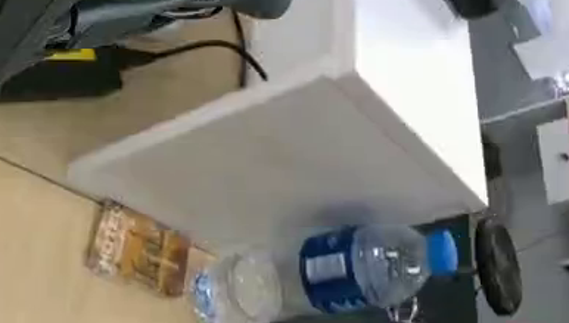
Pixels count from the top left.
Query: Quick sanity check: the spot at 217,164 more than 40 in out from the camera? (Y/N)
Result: N
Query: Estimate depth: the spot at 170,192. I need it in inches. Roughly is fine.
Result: Roughly 19 in
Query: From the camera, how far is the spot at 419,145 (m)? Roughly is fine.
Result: Roughly 0.39 m
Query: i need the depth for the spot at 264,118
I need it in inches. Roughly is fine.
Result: Roughly 15 in
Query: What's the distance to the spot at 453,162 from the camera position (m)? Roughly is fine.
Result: Roughly 0.42 m
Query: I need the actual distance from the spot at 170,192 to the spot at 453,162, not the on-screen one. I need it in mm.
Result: Roughly 207 mm
